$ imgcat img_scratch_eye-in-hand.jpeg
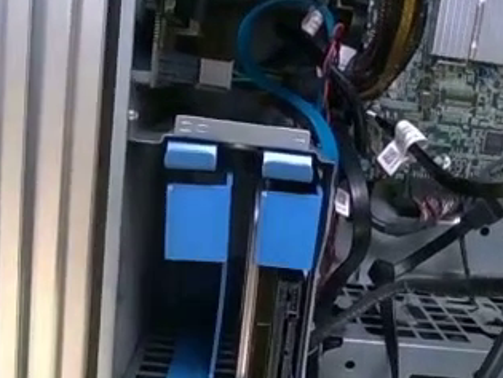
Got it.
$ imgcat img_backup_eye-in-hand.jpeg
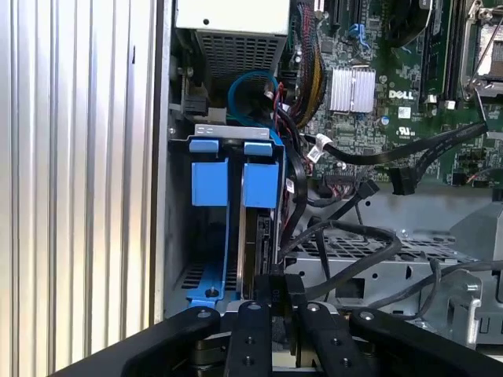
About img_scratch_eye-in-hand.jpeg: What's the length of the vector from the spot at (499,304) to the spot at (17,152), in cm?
~28.6 cm
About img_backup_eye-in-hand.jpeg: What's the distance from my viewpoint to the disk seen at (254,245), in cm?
~19.4 cm
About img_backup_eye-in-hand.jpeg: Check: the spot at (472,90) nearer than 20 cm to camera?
no
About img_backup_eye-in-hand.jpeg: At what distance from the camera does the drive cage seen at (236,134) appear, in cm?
~18.3 cm
